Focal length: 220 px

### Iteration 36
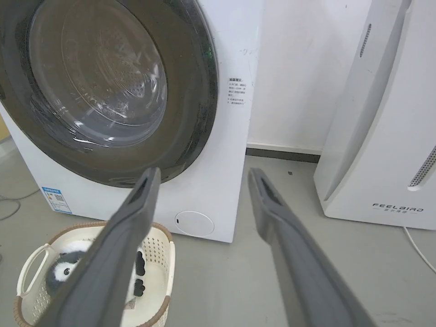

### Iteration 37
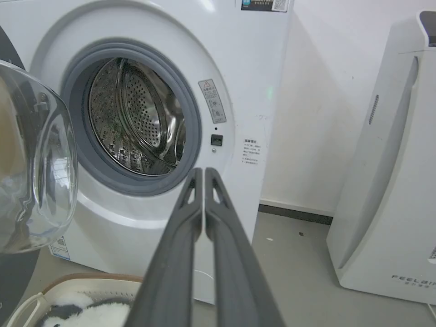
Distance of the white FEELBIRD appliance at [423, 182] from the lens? Approximately 514mm
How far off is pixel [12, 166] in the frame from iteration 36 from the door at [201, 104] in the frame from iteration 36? Approximately 1093mm
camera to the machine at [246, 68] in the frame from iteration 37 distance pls Approximately 359mm
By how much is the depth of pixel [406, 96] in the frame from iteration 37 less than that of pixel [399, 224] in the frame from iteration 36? 241mm
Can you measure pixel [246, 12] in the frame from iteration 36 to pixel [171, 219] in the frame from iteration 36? Approximately 512mm
